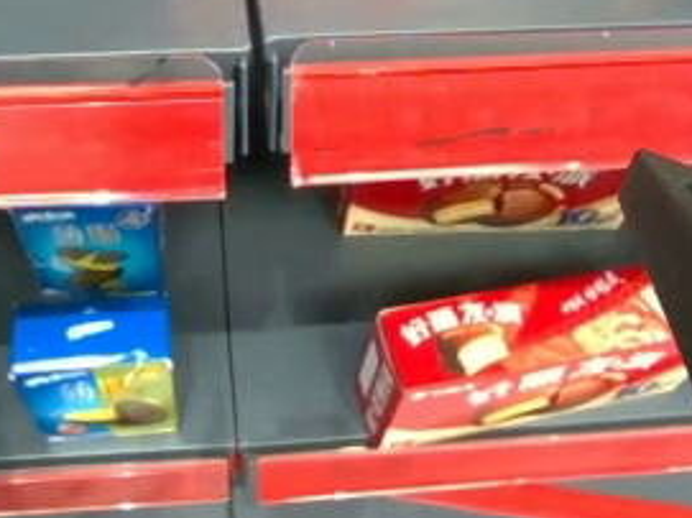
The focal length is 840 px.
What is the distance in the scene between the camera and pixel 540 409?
616 mm

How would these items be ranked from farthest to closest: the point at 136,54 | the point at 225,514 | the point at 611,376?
1. the point at 225,514
2. the point at 611,376
3. the point at 136,54

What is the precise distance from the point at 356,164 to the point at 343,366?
1.256 feet

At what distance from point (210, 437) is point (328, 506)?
0.384 m

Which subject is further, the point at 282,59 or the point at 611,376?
the point at 611,376

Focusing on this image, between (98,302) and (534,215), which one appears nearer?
(98,302)

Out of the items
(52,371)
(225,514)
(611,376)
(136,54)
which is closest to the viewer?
(136,54)

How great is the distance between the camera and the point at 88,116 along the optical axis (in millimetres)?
263

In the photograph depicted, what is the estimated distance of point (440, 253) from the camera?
706 millimetres

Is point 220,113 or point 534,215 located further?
point 534,215

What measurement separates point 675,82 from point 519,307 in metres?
0.302

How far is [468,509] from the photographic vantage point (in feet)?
3.132

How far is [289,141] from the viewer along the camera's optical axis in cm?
27.5

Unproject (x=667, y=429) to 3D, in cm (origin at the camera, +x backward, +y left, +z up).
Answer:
(-65.8, -23.4, -12.5)

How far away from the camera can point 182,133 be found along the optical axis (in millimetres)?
273

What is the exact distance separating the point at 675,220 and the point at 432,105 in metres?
0.160

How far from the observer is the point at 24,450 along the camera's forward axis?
579mm

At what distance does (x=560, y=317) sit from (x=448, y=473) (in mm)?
153

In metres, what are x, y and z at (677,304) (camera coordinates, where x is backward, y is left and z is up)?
(-0.118, -0.044, -0.006)

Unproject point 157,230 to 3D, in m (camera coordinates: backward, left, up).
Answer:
(-0.570, 0.133, 0.020)

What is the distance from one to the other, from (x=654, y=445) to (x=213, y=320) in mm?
345

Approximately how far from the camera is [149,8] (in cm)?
27.6

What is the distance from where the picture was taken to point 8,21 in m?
0.262
